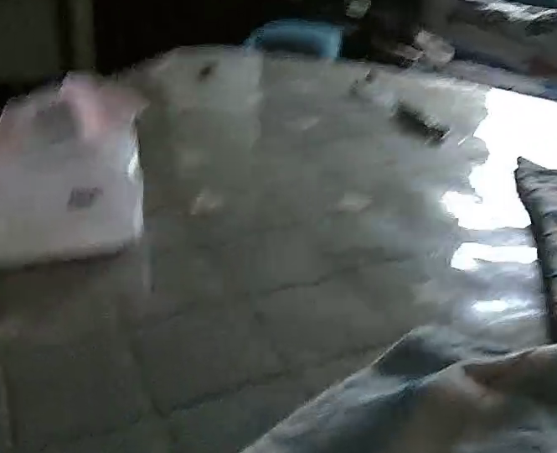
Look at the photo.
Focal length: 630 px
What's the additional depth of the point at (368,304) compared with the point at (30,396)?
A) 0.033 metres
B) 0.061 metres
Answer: B) 0.061 metres
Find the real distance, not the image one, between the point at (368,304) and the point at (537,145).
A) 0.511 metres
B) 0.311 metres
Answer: B) 0.311 metres
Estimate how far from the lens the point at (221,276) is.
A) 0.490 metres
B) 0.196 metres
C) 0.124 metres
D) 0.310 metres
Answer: D) 0.310 metres
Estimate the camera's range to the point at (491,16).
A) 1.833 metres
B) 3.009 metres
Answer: A) 1.833 metres
